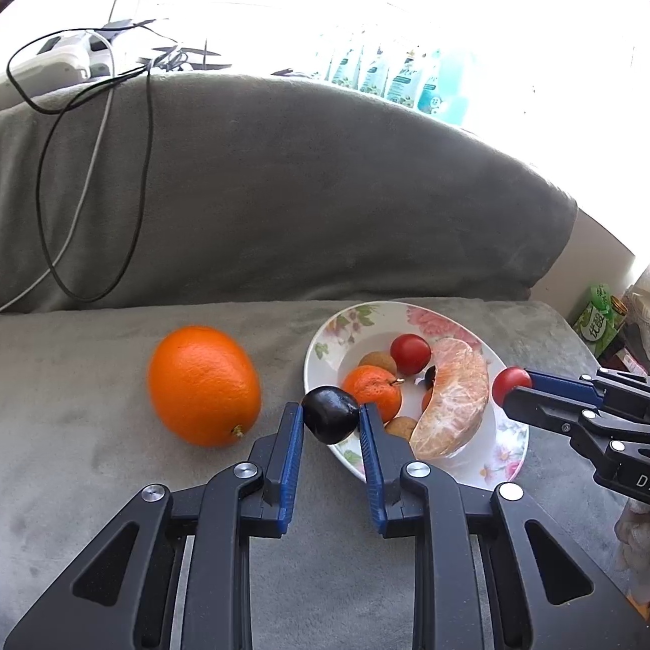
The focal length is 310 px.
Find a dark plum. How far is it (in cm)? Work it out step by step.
Pixel: (330, 413)
Edge pixels: (312, 389), (349, 436)
Size in pixels = √((349 − 312)² + (436 − 389)²) = 60 px
True size ≈ 2.4 cm
Distance = focal length × true size / size in pixels = 310 × 2.4 / 60 = 12.4 cm
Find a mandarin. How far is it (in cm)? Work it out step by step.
Pixel: (371, 390)
Edge pixels: (352, 370), (400, 407)
Size in pixels = √((400 − 352)² + (407 − 370)²) = 61 px
True size ≈ 3.9 cm
Distance = focal length × true size / size in pixels = 310 × 3.9 / 61 = 19.8 cm
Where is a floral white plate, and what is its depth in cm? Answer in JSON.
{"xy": [508, 444], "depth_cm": 18.7}
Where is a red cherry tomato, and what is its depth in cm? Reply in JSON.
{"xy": [512, 385], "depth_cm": 14.4}
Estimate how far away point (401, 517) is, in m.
0.07
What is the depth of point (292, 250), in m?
0.27
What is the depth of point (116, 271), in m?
0.22
